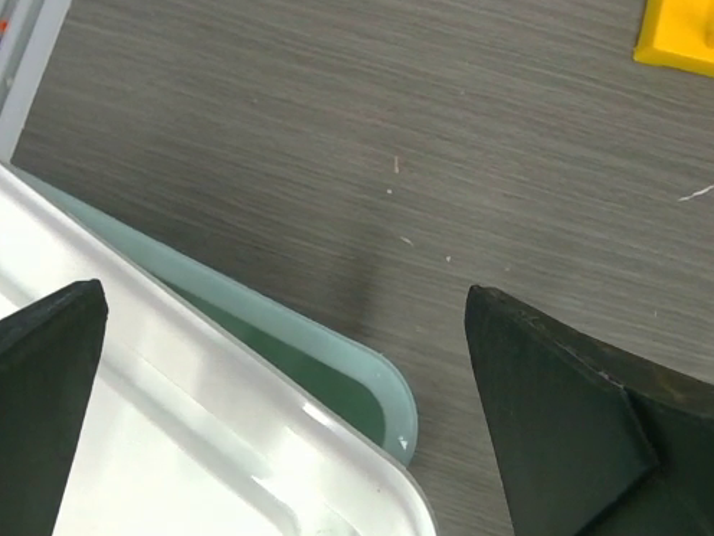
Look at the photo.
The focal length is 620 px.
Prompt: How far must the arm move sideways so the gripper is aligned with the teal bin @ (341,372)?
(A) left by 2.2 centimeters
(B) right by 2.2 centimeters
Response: (B) right by 2.2 centimeters

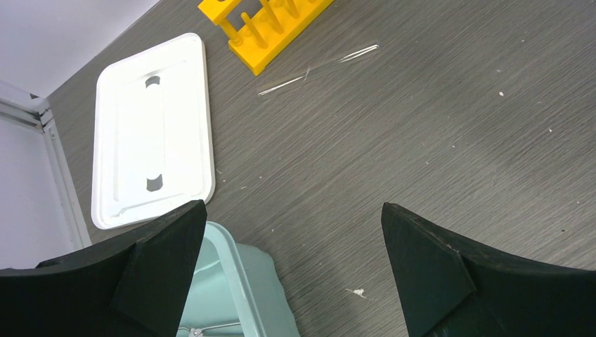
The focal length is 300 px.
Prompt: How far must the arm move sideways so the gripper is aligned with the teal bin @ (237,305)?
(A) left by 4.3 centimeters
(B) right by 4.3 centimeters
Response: (A) left by 4.3 centimeters

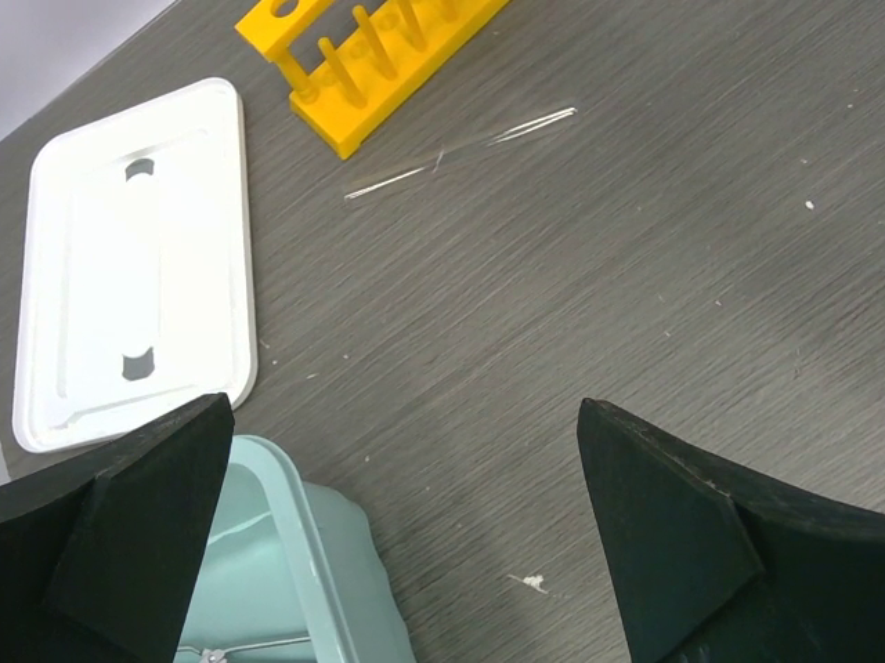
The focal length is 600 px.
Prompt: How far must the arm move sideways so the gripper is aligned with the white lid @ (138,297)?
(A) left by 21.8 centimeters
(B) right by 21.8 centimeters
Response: (A) left by 21.8 centimeters

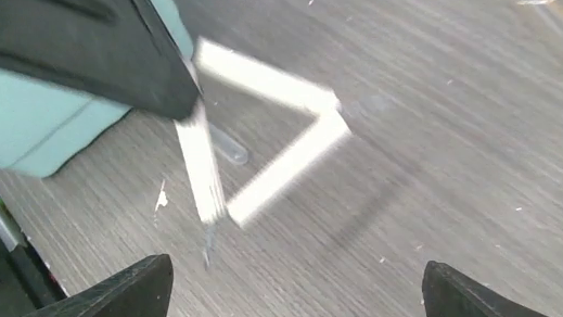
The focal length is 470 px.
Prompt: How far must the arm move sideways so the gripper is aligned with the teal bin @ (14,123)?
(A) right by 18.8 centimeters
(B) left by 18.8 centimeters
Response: (B) left by 18.8 centimeters

